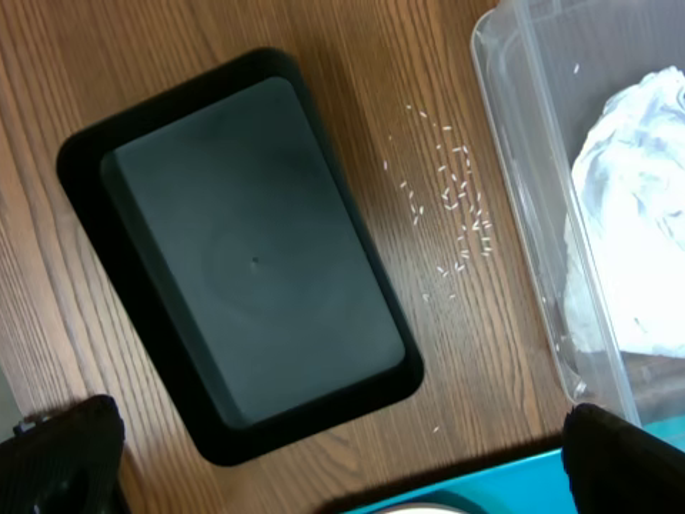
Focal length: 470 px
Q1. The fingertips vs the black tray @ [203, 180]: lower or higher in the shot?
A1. Lower.

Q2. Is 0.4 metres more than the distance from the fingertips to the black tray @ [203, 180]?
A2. Yep.

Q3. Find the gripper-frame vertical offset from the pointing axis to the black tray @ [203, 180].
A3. 0.033 metres down.

